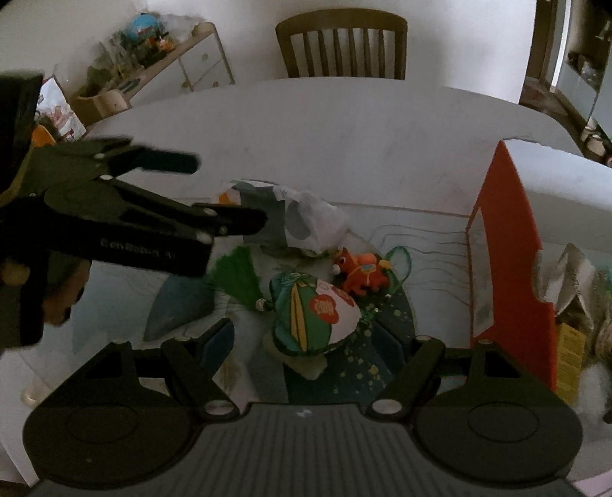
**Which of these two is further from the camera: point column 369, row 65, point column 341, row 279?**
point column 369, row 65

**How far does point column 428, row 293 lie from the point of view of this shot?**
8.1 inches

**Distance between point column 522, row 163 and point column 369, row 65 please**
34.3 inches

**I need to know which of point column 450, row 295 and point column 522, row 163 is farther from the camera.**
point column 450, row 295

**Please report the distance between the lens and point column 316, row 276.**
9.1 inches

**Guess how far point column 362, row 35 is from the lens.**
28.0 inches

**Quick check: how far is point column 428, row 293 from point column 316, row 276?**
3.6 inches

